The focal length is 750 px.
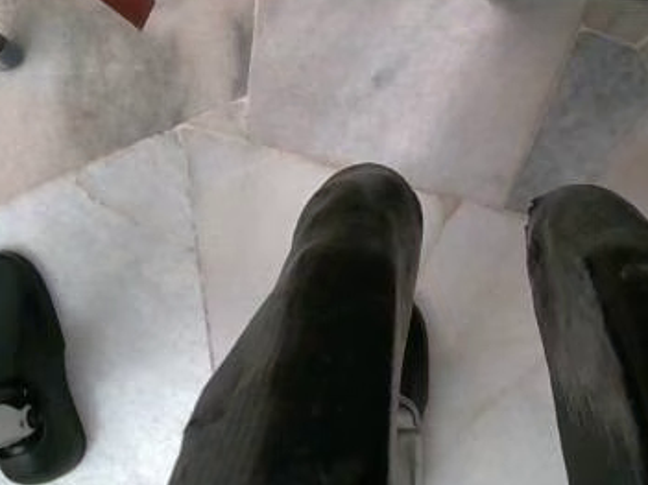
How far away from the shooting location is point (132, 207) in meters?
0.66

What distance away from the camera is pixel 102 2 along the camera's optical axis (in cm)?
34.8

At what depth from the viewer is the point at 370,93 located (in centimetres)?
63.3

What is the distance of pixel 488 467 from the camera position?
64.7cm

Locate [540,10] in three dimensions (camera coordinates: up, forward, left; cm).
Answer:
(20.1, 60.9, -18.7)

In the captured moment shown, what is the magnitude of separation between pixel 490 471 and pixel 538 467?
42 mm

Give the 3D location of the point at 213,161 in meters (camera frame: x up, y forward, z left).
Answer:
(0.070, 0.653, 0.093)

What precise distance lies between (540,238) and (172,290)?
1.955ft

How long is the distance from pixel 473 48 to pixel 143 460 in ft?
1.49

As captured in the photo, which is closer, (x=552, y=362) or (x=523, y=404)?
(x=552, y=362)

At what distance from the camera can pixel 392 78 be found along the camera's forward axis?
2.066 feet

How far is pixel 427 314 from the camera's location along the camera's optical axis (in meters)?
0.65

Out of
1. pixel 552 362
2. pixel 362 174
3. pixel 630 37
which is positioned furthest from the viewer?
pixel 630 37

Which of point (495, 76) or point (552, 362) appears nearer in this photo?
point (552, 362)

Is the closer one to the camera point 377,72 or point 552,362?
point 552,362

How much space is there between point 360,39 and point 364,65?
0.88 inches

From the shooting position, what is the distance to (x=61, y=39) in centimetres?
65.3

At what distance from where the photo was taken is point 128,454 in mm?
685

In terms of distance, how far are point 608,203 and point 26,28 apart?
25.98 inches

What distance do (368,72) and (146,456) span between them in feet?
1.25

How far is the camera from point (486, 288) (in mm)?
637

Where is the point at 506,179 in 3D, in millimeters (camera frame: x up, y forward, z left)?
(53, 626, -158)

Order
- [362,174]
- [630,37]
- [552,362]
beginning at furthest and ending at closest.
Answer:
[630,37]
[362,174]
[552,362]
